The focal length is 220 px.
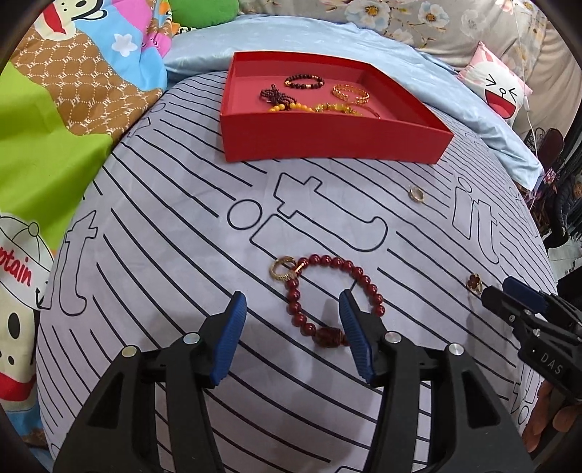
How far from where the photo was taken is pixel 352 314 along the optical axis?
0.095 m

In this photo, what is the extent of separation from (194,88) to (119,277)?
0.300 m

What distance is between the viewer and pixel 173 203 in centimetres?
15.6

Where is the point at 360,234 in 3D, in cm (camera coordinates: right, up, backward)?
(5.1, 0.2, -16.0)

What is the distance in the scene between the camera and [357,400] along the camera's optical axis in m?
0.102

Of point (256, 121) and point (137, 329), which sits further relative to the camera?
point (256, 121)

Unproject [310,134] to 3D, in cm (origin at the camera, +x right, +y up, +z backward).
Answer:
(1.5, 8.4, -16.9)

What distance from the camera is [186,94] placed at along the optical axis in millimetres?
256

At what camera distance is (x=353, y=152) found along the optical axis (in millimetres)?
194

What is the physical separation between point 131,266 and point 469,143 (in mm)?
507

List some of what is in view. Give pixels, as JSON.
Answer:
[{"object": "small gold hoop", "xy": [281, 271]}, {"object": "red bead bracelet", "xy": [327, 290]}]

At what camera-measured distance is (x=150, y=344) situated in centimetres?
10.4

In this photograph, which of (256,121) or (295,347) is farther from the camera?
(256,121)

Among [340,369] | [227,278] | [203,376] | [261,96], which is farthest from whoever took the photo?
[261,96]

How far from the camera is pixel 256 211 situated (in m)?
0.160

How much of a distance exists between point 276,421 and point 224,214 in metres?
0.140

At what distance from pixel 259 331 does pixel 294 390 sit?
0.132ft

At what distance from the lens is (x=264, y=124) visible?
15.5cm
